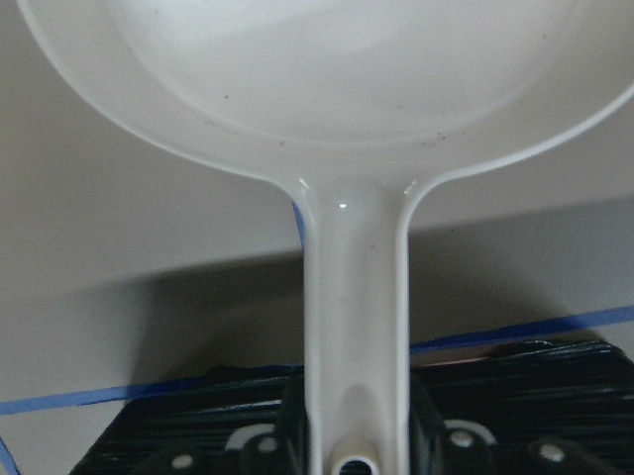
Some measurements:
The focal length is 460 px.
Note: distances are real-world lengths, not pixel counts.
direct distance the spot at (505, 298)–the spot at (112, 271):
9 inches
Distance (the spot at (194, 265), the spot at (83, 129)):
4 inches
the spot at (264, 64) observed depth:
8 inches
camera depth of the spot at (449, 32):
8 inches
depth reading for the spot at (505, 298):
10 inches
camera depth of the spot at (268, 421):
10 inches
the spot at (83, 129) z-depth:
9 inches
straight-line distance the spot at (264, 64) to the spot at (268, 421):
7 inches
